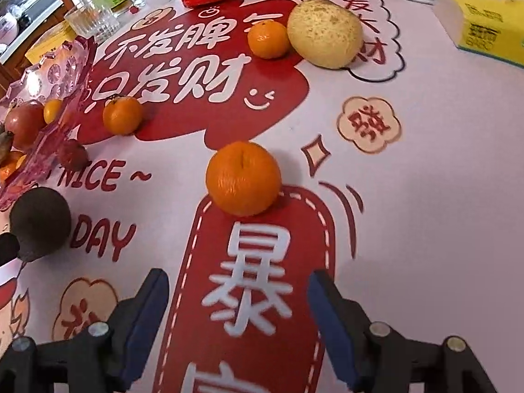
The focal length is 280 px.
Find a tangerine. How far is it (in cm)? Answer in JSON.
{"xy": [242, 177], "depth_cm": 15.6}
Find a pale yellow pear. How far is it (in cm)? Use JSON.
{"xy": [325, 32], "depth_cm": 18.4}
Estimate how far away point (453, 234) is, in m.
0.137
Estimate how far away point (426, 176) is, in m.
0.158
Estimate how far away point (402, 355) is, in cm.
6.1
